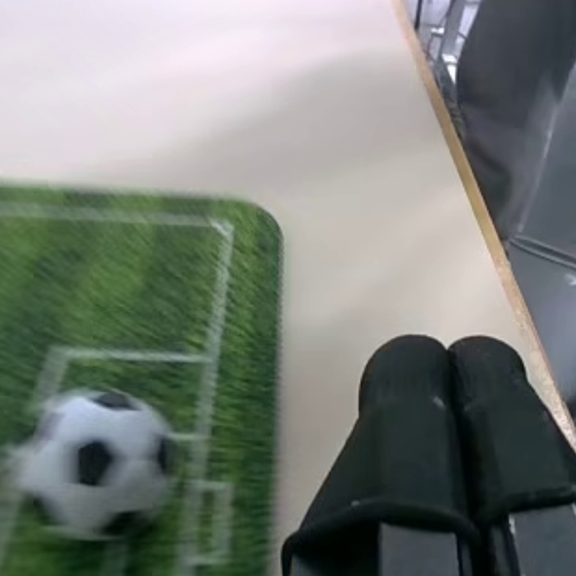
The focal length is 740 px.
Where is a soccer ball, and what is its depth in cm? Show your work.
Position in the image: (95, 465)
Endpoints: (93, 392), (93, 539)
Size in pixels = 539 - 392 = 147 px
Physical size ≈ 2.4 cm
Distance from the camera = focal length × physical size / size in pixels = 740 × 2.4 / 147 = 12.1 cm
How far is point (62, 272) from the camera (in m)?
0.17
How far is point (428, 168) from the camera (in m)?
0.22
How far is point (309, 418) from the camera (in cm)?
14.0
